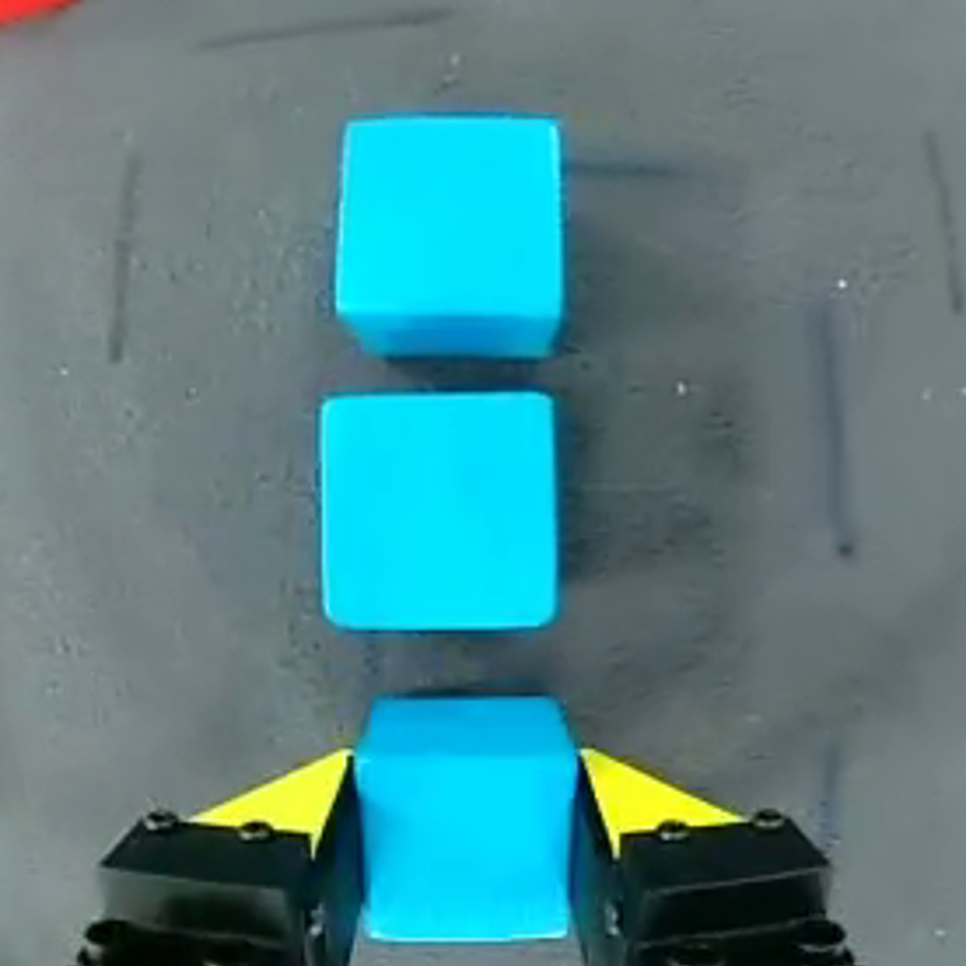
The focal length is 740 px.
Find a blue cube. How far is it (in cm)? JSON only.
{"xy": [449, 218], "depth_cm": 9.5}
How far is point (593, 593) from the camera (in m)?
0.123
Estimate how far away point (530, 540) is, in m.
0.094
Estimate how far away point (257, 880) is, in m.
0.065
